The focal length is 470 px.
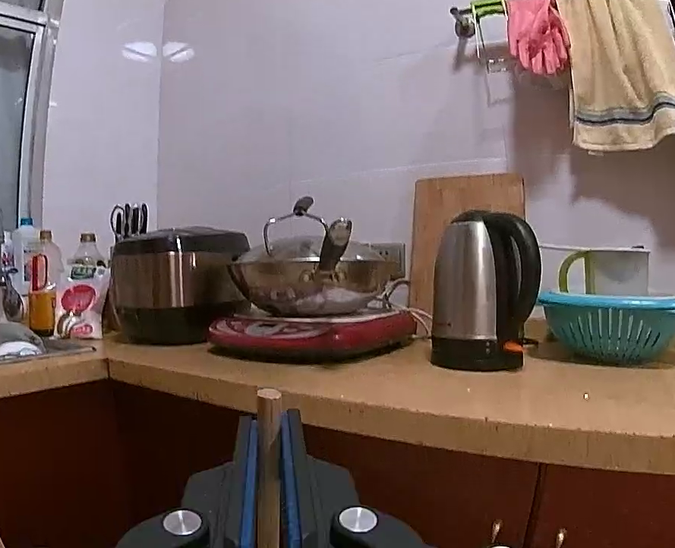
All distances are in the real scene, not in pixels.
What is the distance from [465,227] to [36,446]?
77.7 centimetres

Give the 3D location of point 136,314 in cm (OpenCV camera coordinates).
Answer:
(-40.3, 7.9, 87.4)

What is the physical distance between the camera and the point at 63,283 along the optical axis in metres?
1.01

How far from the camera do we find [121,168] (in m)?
1.42

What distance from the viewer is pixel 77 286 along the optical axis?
99.9 centimetres

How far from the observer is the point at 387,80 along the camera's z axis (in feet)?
3.62

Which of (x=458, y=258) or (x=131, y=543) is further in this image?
(x=458, y=258)

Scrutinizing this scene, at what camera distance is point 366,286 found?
81.9 centimetres

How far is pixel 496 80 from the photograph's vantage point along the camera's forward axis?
96.6 cm

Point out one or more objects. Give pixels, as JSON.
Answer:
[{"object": "round wooden chopstick", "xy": [267, 531]}]

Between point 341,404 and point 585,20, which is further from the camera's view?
point 585,20

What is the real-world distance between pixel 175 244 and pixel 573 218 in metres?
0.82

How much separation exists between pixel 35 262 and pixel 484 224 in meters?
1.02

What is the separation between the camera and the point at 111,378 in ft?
2.44

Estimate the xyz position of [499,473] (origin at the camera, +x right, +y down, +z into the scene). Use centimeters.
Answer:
(17.4, 20.0, 42.9)

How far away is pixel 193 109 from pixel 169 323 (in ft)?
2.91

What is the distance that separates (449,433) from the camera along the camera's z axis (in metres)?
0.45
